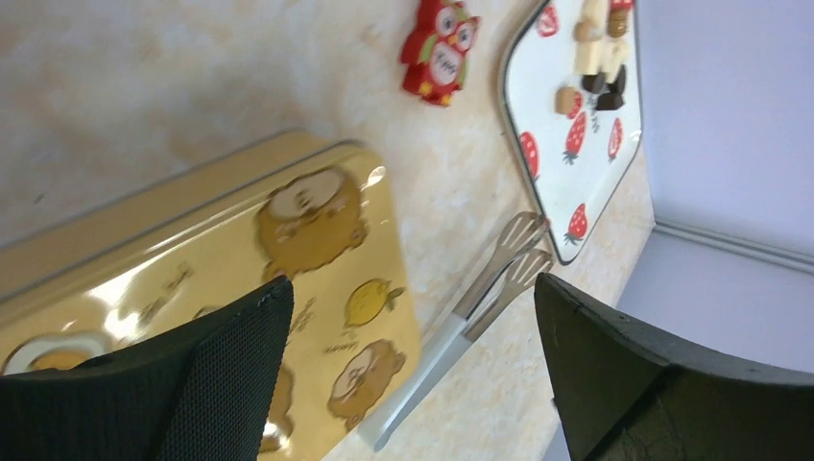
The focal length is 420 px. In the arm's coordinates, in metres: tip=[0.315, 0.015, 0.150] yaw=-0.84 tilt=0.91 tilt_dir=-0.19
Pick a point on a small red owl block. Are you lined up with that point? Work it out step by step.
Small red owl block: at (439, 42)
Spot straight below the gripper: (307, 234)
Gap right in the picture ≈ 0.141 m
Gap up in the picture ≈ 0.090 m
Picture right, in the arm's axes = (cos(yaw), sin(yaw)) = (cos(-0.84), sin(-0.84)) = (0.667, -0.745)
Picture up, in the arm's axes = (-sin(yaw), cos(yaw)) = (0.745, 0.667)
Move = gap right × picture right + gap up × picture up = 0.141 × (0.667, -0.745) + 0.090 × (0.745, 0.667) = (0.161, -0.045) m
Goal = tip + move = (0.315, 0.015) + (0.161, -0.045) = (0.476, -0.030) m
Distance to move = √(0.161² + (-0.045)²) = 0.167 m
Lined up (within 0.02 m)? 0.167 ≥ 0.02, so no
